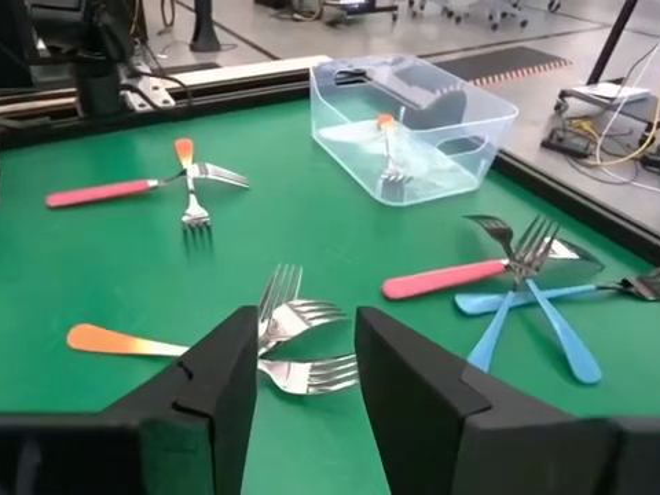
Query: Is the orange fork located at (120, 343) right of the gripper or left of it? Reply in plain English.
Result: Horizontally, the orange fork located at (120, 343) is offset from the gripper to the left.
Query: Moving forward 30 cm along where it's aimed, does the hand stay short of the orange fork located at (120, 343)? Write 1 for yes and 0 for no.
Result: 0
